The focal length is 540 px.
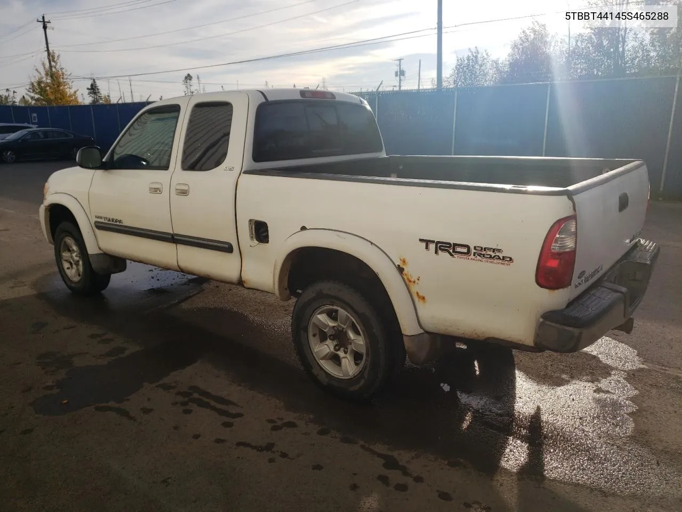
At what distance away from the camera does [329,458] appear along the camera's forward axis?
2.99m

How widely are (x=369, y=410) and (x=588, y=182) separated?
1905mm

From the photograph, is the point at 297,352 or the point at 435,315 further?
the point at 297,352

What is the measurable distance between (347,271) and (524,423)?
1459 mm

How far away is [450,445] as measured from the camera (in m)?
3.11

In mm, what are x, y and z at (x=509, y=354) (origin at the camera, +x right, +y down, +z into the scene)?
(1348, 793, 4309)

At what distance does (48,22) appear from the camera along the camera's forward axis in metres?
50.6

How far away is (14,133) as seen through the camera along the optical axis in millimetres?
22859

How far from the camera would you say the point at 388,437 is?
318cm

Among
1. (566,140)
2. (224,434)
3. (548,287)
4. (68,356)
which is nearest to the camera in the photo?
(548,287)

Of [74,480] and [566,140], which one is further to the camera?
[566,140]

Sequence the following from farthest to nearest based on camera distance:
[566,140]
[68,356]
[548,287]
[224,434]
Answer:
[566,140], [68,356], [224,434], [548,287]

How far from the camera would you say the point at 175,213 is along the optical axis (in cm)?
443

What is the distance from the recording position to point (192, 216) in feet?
14.0

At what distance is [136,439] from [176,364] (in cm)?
105

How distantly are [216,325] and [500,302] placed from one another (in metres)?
3.03

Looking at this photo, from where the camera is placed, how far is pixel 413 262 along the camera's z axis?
3.01 m

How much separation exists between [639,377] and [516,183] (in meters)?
1.74

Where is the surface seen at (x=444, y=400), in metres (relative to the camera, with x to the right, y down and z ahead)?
(0.69, 0.97, 3.61)

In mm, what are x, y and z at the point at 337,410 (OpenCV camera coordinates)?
(-23, 1007, 3496)

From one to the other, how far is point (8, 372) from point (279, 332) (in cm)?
215

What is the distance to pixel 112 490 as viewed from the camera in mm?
2754

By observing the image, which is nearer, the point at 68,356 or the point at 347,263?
the point at 347,263
